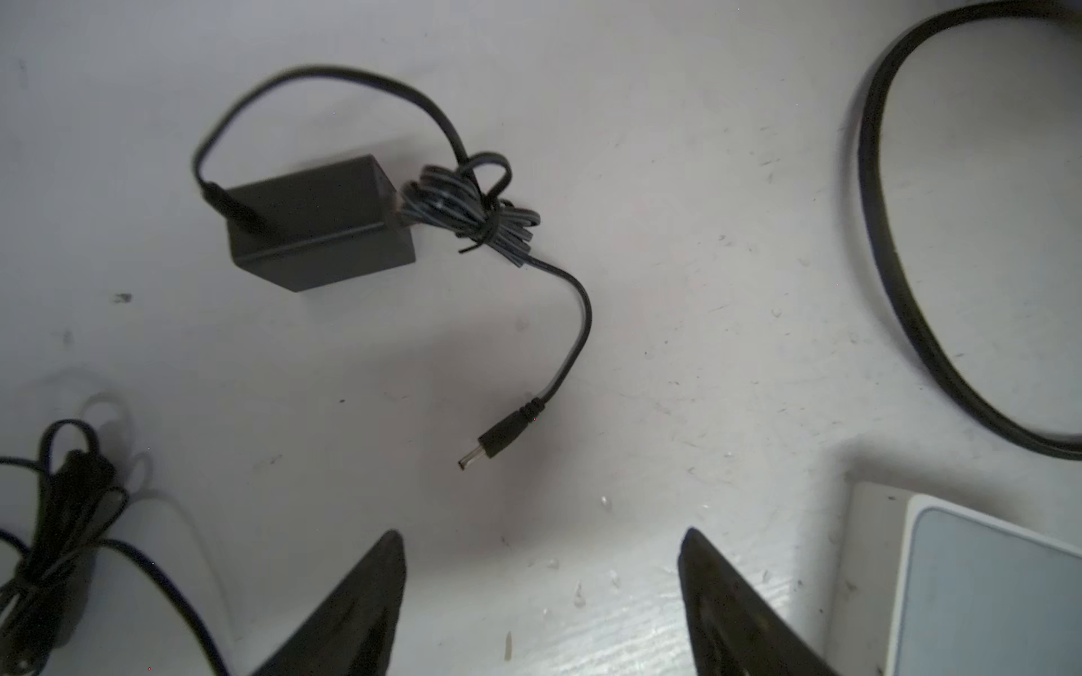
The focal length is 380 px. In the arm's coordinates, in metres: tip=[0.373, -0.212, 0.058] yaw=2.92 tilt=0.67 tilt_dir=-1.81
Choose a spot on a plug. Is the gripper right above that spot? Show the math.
Plug: at (497, 445)
Spot straight below the gripper: (532, 505)
Error right in the image ≈ -0.013 m
Error up in the image ≈ 0.021 m
Image right, in the arm's axes = (cos(yaw), sin(yaw)) = (cos(2.92), sin(2.92)) = (-0.976, 0.220)
Image up, in the arm's axes = (-sin(yaw), cos(yaw)) = (-0.220, -0.976)
Move = error right × image right + error up × image up = -0.013 × (-0.976, 0.220) + 0.021 × (-0.220, -0.976) = (0.008, -0.023) m
Target = tip + move = (0.373, -0.212) + (0.008, -0.023) = (0.381, -0.235) m
Distance to move = √(0.008² + (-0.023)²) = 0.024 m
Lined up (within 0.02 m)? 0.024 ≥ 0.02, so no
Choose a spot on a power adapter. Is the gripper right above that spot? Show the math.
Power adapter: at (319, 223)
Spot straight below the gripper: (532, 505)
Error right in the image ≈ -0.070 m
Error up in the image ≈ 0.088 m
Image right, in the arm's axes = (cos(yaw), sin(yaw)) = (cos(2.92), sin(2.92)) = (-0.976, 0.220)
Image up, in the arm's axes = (-sin(yaw), cos(yaw)) = (-0.220, -0.976)
Move = error right × image right + error up × image up = -0.070 × (-0.976, 0.220) + 0.088 × (-0.220, -0.976) = (0.049, -0.101) m
Target = tip + move = (0.373, -0.212) + (0.049, -0.101) = (0.422, -0.313) m
Distance to move = √(0.049² + (-0.101)²) = 0.112 m
Lined up (within 0.02 m)? 0.112 ≥ 0.02, so no
